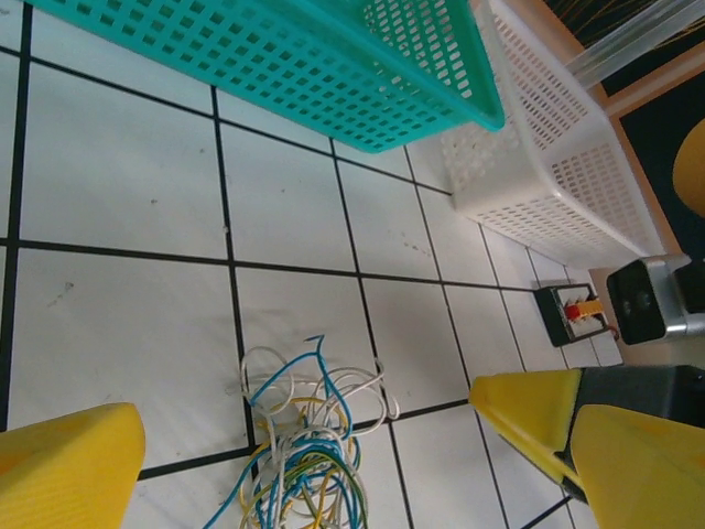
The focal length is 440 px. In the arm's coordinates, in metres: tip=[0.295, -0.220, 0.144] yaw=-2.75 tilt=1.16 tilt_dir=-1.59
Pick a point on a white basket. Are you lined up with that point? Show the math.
White basket: pixel (549, 182)
Going straight down, the gripper lands at: (139, 471)
Error right in the image ≈ 0.231 m
Error up in the image ≈ 0.219 m
Image right, in the arm's axes = (cos(yaw), sin(yaw)) = (cos(-2.75), sin(-2.75)) = (-0.924, -0.382)
Image up, in the arm's axes = (-sin(yaw), cos(yaw)) = (0.382, -0.924)
Move = error right * image right + error up * image up = 0.231 * (-0.924, -0.382) + 0.219 * (0.382, -0.924) = (-0.130, -0.291) m
Target = tip + move = (0.295, -0.220) + (-0.130, -0.291) = (0.165, -0.511) m
Distance to move = sqrt((-0.130)^2 + (-0.291)^2) = 0.319 m
Lined up (within 0.02 m)? 0.319 >= 0.02, so no
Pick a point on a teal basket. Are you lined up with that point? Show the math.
Teal basket: pixel (376, 74)
Going straight down, the gripper lands at: (139, 471)
Error right in the image ≈ 0.058 m
Error up in the image ≈ 0.218 m
Image right, in the arm's axes = (cos(yaw), sin(yaw)) = (cos(-2.75), sin(-2.75)) = (-0.924, -0.382)
Image up, in the arm's axes = (-sin(yaw), cos(yaw)) = (0.382, -0.924)
Move = error right * image right + error up * image up = 0.058 * (-0.924, -0.382) + 0.218 * (0.382, -0.924) = (0.030, -0.224) m
Target = tip + move = (0.295, -0.220) + (0.030, -0.224) = (0.325, -0.444) m
Distance to move = sqrt(0.030^2 + (-0.224)^2) = 0.226 m
Lined up (within 0.02 m)? 0.226 >= 0.02, so no
